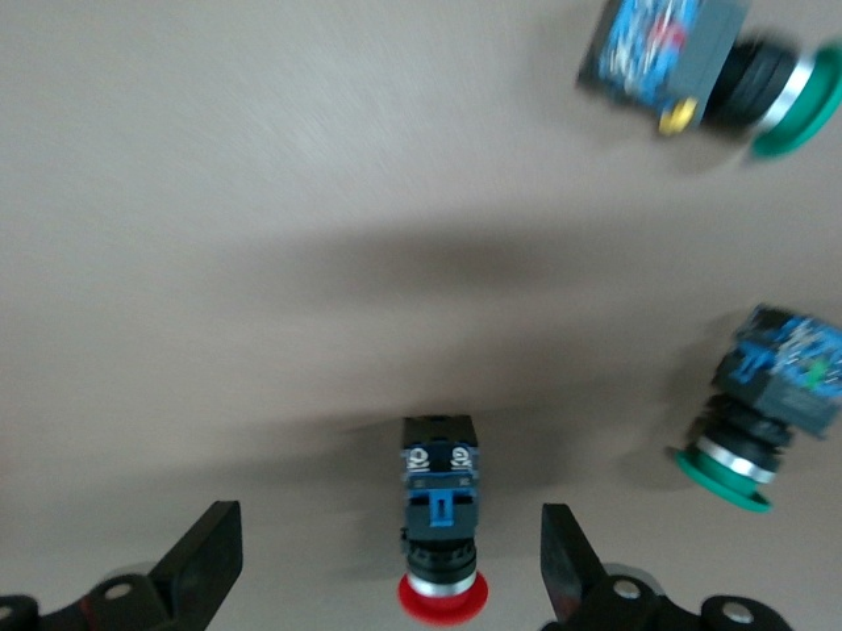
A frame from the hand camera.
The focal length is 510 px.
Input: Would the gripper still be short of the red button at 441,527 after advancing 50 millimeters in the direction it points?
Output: no
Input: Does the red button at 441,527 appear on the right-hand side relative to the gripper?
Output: yes
